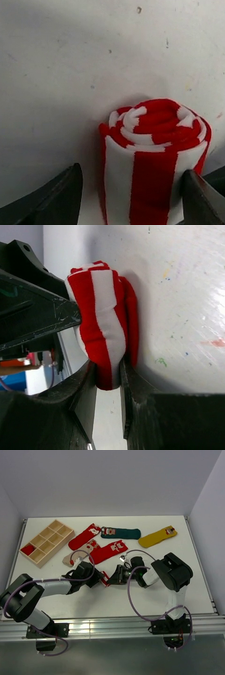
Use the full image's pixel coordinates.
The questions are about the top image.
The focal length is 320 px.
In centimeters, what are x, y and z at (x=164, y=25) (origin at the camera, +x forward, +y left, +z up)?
(15.8, -2.6, 4.2)

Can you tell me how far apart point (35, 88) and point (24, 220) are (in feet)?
0.189

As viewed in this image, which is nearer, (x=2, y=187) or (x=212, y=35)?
(x=2, y=187)

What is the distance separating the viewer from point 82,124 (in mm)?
147

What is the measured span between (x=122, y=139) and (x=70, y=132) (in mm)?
24

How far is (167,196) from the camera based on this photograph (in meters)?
0.145

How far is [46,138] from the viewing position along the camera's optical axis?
0.453ft

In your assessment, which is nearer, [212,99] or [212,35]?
[212,35]

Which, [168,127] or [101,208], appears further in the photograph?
[101,208]

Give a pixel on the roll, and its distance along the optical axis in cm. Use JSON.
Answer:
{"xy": [150, 176], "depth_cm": 13.6}

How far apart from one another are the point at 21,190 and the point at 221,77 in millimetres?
137

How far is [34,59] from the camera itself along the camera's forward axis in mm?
125

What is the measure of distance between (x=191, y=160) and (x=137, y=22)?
0.067 m

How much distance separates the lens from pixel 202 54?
0.599ft

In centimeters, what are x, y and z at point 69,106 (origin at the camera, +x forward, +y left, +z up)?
(14.0, 1.8, 0.2)

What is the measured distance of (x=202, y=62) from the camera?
0.607 ft

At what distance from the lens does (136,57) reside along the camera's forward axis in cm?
15.4

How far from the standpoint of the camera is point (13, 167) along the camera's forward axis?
0.133m
